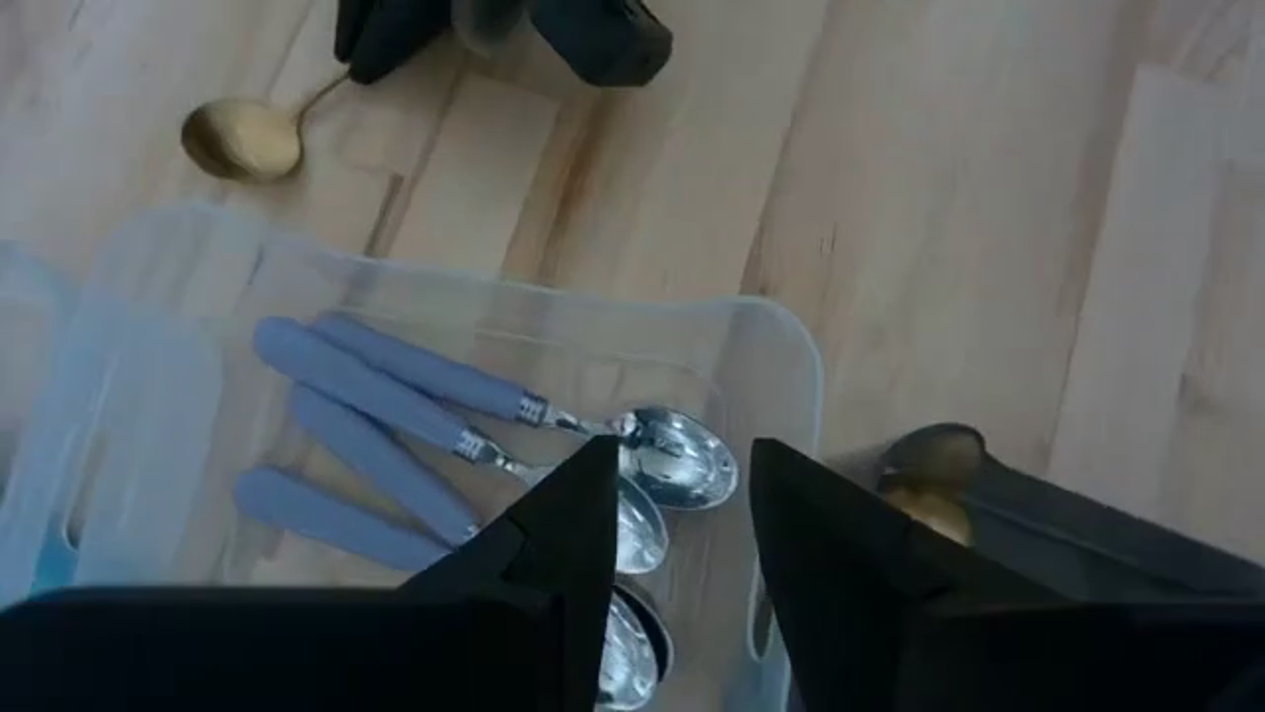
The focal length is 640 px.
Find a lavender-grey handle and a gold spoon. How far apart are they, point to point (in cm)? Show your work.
Lavender-grey handle: at (291, 349), depth ≈ 23.8 cm
Gold spoon: at (240, 135), depth ≈ 25.6 cm
Difference in the image plane ≈ 9.2 cm
Depth difference = 25.6 - 23.8 = 1.8 cm
Straight-line distance = √(difference in the image plane² + depth difference²) = √(9.2² + 1.8²) = 9.4 cm
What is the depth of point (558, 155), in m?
0.264
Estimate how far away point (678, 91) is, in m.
0.270
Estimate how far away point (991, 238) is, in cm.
26.9
